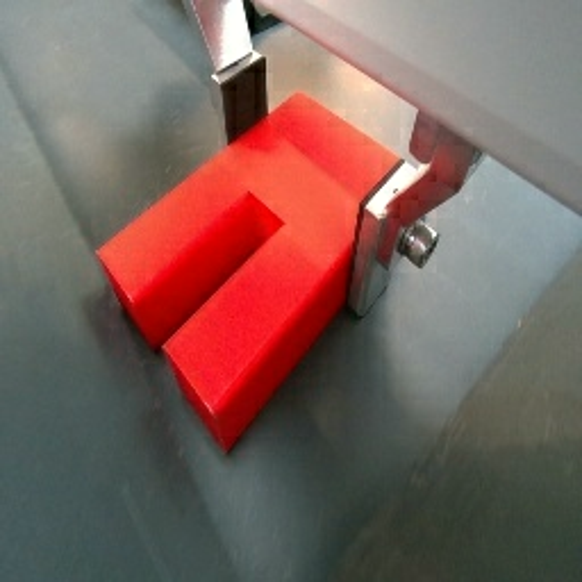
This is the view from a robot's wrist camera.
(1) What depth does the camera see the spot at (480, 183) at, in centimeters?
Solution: 16.4
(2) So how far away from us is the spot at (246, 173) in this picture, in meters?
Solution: 0.143
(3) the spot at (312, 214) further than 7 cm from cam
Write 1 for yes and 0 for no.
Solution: 1
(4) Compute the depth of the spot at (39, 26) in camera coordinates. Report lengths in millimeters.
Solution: 250
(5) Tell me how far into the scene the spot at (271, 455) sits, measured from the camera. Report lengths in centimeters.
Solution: 10.9
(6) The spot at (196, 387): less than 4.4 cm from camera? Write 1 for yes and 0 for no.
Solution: 0
